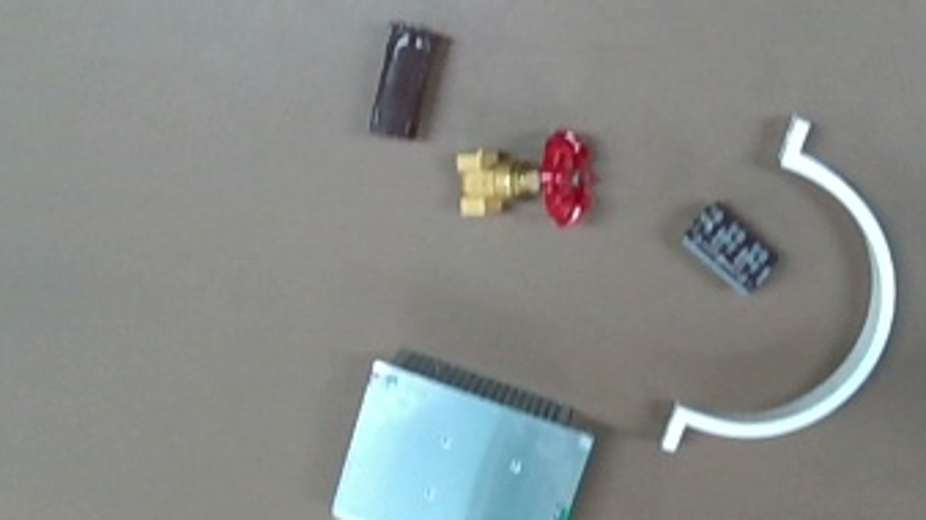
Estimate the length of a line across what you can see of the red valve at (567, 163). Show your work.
True size: about 5.1 cm
Edges: (567, 130), (567, 225)
Size in the image = 225 - 130 = 95 px
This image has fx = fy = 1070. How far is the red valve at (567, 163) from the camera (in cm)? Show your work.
Depth = focal length * true size / size in the image = 1070 * 5.1 / 95 = 57.4 cm
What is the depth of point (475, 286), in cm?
62.0
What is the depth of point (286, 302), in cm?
63.4
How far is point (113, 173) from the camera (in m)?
0.631
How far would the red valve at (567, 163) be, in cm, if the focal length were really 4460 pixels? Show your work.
Depth = focal length * true size / size in the image = 4460 * 5.1 / 95 = 239.4 cm
